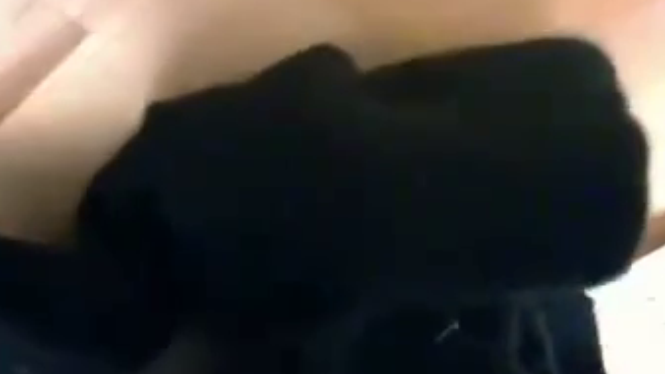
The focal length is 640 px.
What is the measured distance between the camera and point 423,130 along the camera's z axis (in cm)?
7.7

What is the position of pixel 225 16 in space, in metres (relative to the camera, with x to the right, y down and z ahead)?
(-0.012, -0.019, 0.071)

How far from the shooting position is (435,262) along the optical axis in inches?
2.97

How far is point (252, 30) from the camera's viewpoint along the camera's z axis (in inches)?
2.87

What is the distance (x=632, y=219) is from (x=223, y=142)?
0.160ft

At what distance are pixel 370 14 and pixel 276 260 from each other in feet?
0.101

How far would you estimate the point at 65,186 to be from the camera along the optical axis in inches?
3.47

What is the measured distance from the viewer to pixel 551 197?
7.7 cm

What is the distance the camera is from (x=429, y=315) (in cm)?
7.8

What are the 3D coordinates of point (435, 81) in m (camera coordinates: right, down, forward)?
(0.012, -0.013, 0.080)

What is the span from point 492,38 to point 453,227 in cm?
2.3

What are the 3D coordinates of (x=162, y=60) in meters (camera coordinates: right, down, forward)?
(-0.021, -0.015, 0.074)

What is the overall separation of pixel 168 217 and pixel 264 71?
0.022 metres

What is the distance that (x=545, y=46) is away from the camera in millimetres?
80

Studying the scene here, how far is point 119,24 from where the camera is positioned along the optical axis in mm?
70

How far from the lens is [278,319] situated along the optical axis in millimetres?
78
